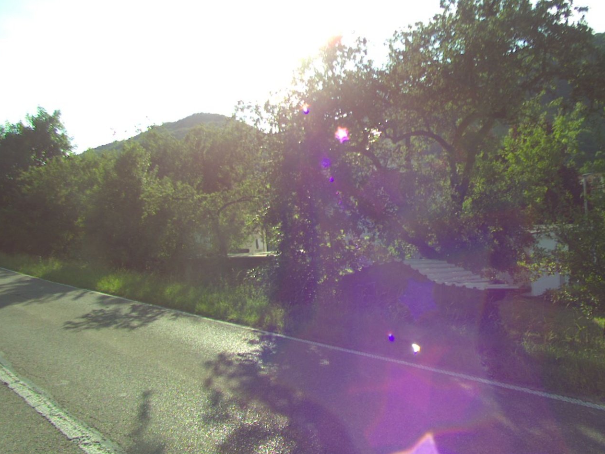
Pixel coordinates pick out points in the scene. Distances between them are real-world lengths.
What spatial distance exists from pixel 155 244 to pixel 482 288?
40.0 ft

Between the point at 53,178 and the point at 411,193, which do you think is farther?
the point at 53,178

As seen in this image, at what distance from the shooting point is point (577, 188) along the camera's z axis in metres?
31.4

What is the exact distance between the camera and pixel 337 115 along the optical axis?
29.4 ft

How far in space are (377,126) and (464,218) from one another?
2947mm

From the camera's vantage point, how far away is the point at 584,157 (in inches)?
243

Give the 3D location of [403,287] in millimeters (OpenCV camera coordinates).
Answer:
(1967, 1140, 9128)

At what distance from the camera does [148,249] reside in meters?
16.6

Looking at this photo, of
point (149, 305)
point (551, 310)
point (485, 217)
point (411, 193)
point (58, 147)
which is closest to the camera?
point (411, 193)

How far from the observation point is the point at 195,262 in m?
14.3

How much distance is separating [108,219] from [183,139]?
5.75 metres

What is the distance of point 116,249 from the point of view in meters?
17.4

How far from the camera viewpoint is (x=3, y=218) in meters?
25.6

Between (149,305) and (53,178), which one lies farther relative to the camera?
(53,178)

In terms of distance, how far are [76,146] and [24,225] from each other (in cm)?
1011

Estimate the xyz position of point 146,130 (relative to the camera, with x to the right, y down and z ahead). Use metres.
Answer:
(-7.75, -4.71, 24.73)

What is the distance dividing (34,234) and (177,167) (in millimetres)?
8068

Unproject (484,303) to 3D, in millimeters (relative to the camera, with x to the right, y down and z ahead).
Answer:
(3068, 1241, 7835)

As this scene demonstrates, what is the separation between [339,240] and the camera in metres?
10.2

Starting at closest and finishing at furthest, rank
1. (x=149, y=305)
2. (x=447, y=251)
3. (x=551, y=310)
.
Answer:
1. (x=149, y=305)
2. (x=447, y=251)
3. (x=551, y=310)

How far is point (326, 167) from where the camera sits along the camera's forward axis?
9.00 m

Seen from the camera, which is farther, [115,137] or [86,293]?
[115,137]

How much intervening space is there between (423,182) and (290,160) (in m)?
2.57
